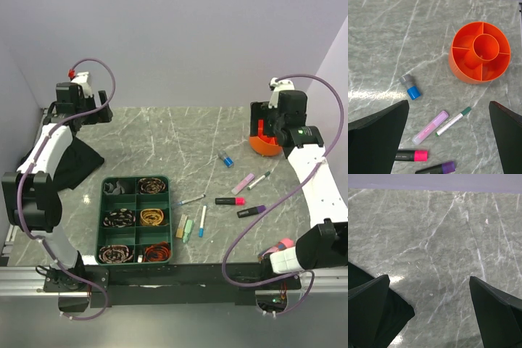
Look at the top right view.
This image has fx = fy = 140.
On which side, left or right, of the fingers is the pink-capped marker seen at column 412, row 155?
left
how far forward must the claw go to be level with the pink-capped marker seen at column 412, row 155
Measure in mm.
16 mm
